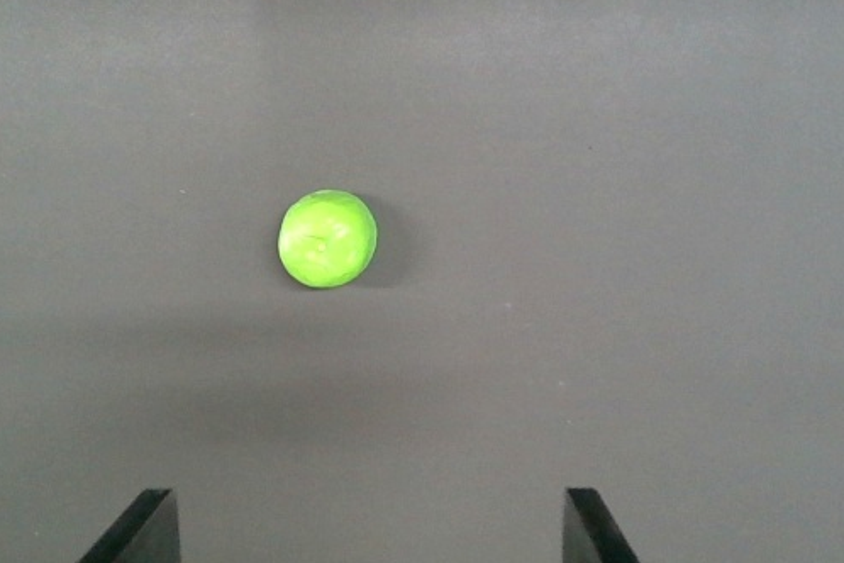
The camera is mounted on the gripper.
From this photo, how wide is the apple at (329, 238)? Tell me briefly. The apple at (329, 238) has a width of 7.6 cm.
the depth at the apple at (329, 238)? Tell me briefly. The apple at (329, 238) sits 49.2 cm from the camera.
